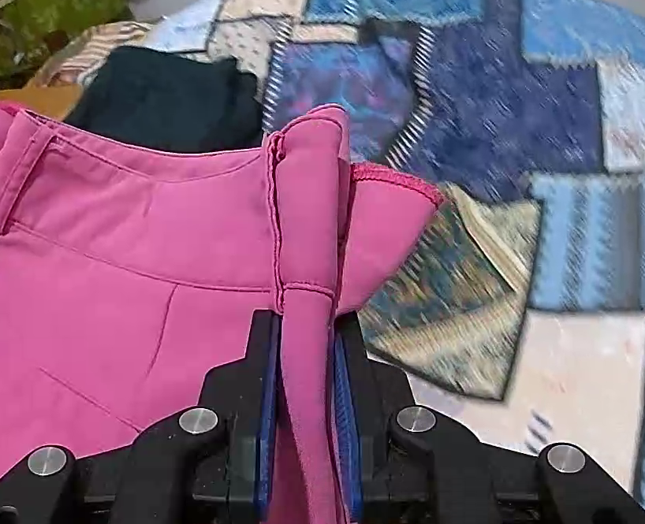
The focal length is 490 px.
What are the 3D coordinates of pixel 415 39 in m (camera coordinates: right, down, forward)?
(0.114, -0.262, 0.530)

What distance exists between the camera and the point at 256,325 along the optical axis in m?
0.117

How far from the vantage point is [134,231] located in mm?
172

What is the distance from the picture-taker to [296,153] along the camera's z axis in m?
0.138

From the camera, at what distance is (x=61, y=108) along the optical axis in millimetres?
708

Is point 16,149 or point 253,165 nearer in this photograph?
point 253,165

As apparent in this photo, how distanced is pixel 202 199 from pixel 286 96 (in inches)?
17.13

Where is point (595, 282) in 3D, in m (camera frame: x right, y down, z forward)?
(0.201, 0.020, 0.319)

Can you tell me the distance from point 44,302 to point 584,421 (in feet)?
0.961

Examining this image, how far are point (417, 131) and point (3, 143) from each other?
380 mm

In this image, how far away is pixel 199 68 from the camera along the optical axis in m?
0.455

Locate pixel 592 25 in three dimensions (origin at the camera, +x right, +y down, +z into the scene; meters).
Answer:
(0.322, -0.265, 0.458)

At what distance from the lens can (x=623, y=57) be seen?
40.8 centimetres

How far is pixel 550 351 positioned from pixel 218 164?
25.2 cm

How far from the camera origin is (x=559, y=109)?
1.382 ft

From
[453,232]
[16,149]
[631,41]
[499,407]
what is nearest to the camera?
[16,149]

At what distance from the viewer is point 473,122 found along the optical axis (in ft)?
1.535

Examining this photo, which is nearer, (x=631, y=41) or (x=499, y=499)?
(x=499, y=499)

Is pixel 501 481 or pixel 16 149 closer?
pixel 501 481

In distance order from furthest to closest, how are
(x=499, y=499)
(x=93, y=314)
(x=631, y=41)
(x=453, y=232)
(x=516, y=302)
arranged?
1. (x=631, y=41)
2. (x=453, y=232)
3. (x=516, y=302)
4. (x=93, y=314)
5. (x=499, y=499)

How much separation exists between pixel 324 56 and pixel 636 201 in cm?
40.0

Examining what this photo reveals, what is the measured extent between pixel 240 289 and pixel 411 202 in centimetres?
5.5

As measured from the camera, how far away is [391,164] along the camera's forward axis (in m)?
0.432
